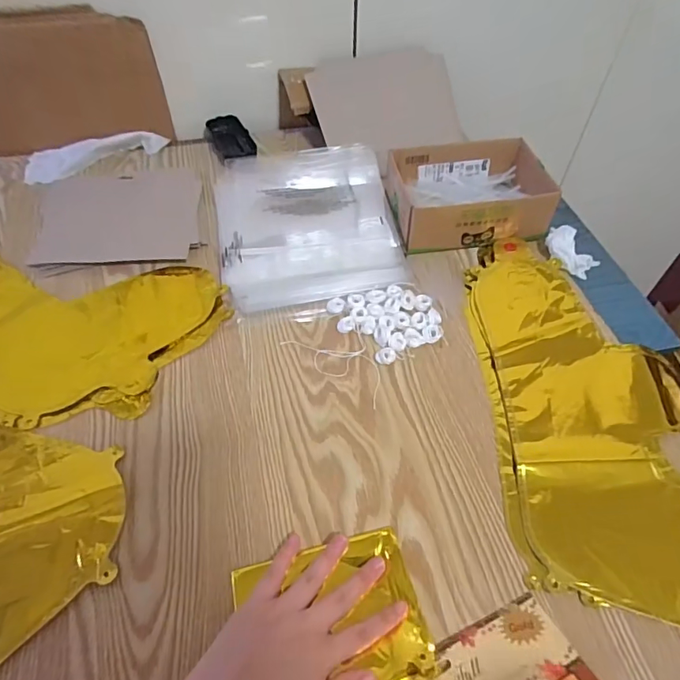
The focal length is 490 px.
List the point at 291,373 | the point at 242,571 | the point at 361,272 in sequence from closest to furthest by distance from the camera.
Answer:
1. the point at 242,571
2. the point at 291,373
3. the point at 361,272

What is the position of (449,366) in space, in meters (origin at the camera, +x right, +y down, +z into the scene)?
(0.115, 0.028, 0.510)

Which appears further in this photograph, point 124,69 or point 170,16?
point 124,69

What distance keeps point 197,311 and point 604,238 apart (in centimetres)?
145.9

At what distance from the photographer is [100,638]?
0.355 m

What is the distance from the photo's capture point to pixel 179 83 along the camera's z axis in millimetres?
734

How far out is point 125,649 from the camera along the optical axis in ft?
1.152

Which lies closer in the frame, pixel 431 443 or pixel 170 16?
pixel 431 443

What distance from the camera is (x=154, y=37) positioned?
27.04 inches

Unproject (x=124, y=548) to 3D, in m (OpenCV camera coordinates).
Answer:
(-0.177, 0.172, 0.394)

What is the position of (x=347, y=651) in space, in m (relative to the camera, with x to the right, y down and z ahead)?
(0.005, 0.220, 0.338)

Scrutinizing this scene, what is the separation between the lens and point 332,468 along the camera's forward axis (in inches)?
17.24

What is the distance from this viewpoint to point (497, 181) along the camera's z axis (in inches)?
26.59

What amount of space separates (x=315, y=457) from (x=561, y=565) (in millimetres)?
220

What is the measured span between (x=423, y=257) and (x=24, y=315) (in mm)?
477

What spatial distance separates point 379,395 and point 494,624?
0.709ft

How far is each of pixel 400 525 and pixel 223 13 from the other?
2.361ft

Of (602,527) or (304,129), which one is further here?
(304,129)

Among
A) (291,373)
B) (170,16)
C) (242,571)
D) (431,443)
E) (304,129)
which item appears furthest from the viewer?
(304,129)

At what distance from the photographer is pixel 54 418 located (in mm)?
469

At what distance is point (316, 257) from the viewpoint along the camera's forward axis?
60.4 centimetres

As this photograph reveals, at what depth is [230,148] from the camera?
754mm

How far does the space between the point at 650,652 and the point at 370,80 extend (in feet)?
2.392
